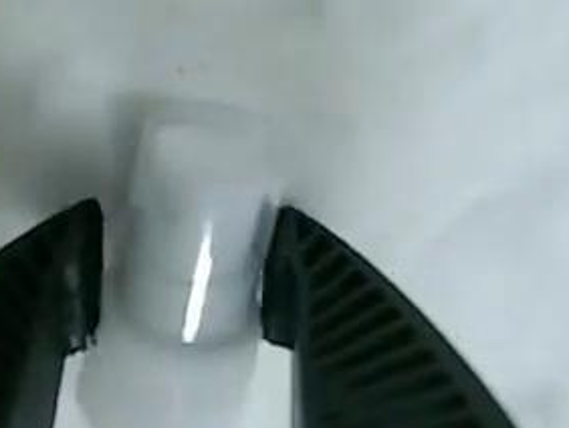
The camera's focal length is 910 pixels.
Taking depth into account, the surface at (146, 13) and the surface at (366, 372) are 5.8 centimeters apart.
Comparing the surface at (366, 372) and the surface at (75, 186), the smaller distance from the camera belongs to the surface at (366, 372).
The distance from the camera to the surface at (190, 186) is 13.1 centimeters.
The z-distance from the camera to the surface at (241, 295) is 13.8 centimeters.
